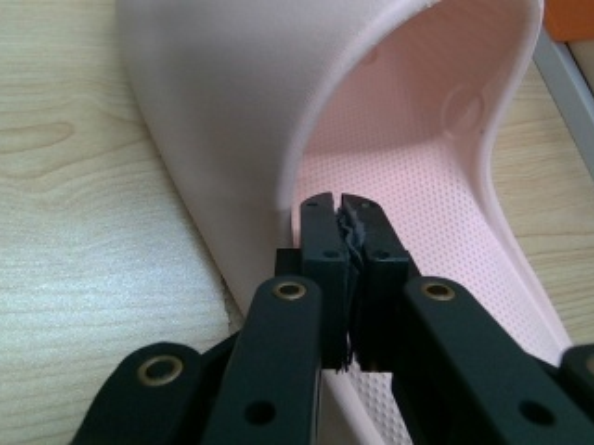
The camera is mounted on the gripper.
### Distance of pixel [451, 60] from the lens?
Around 141 mm.

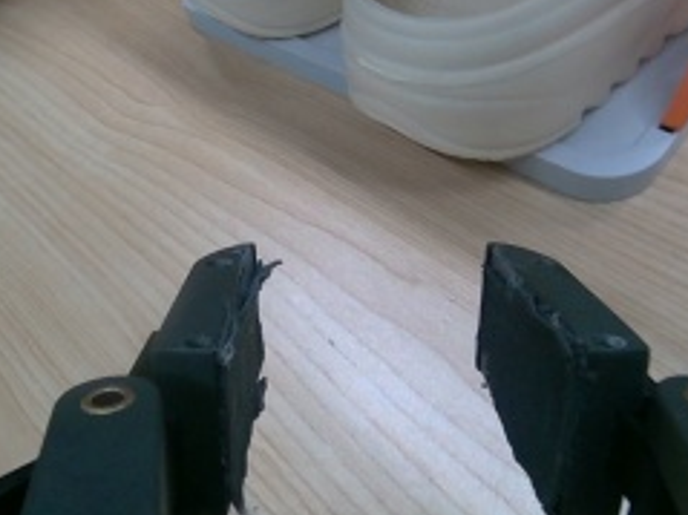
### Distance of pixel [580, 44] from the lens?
Around 188 mm.

